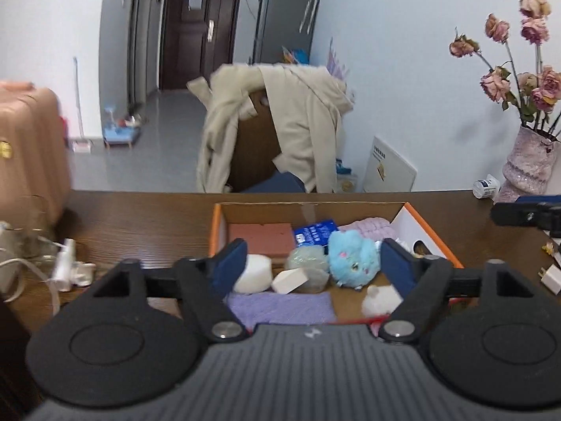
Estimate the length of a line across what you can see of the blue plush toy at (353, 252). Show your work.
Actual span ≈ 8.6 cm
Endpoints: (352, 229), (355, 289)
Apparent span = √((355 − 352)² + (289 − 229)²) = 60 px
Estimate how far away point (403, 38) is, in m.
1.287
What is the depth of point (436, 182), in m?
1.089
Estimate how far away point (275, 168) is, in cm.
109.7
